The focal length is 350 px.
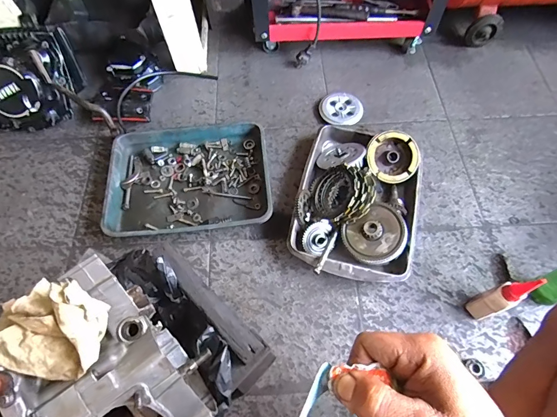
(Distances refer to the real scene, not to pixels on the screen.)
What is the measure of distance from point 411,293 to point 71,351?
0.577 metres

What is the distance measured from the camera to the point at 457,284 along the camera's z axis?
27.06 inches

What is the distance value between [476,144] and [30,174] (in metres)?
1.078

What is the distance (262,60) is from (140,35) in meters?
0.334

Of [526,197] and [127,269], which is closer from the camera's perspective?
[127,269]

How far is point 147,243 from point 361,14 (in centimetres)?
78.9

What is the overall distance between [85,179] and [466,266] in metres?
0.865

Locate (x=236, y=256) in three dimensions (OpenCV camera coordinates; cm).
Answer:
(-8.7, 10.1, 72.6)

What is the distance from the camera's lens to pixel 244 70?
37.91 inches

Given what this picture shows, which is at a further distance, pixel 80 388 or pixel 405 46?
pixel 405 46

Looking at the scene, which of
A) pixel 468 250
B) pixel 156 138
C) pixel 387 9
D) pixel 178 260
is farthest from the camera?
pixel 387 9

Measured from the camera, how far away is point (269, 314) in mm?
672

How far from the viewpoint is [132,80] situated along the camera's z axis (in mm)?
895

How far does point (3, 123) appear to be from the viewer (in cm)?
83.5

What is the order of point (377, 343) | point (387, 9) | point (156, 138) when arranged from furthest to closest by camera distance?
point (387, 9), point (156, 138), point (377, 343)

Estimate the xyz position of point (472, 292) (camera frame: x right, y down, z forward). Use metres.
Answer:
(0.383, 0.166, 0.680)

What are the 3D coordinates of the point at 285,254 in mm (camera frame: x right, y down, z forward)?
(14, 96, 723)

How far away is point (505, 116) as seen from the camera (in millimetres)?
882

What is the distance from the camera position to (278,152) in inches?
33.21

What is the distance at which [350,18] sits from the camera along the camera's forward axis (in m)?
0.926

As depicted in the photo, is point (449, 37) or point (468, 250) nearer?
point (468, 250)

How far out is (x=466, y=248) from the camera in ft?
2.366

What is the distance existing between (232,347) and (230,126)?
1.700 ft
